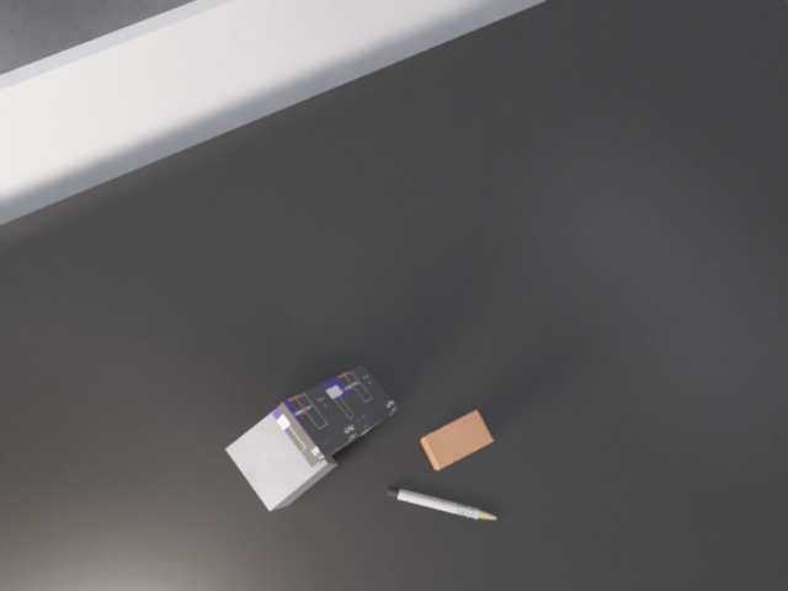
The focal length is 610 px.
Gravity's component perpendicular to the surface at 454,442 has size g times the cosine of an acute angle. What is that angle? 0 deg
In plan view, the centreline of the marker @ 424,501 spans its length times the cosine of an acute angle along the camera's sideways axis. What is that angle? 14 deg
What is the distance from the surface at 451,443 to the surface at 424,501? 10.1 cm
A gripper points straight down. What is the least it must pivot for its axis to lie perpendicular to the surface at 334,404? 53 deg
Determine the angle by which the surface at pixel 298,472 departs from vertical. 90 deg
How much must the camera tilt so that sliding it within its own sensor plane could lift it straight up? 74 deg
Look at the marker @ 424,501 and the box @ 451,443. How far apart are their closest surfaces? 3.0 cm
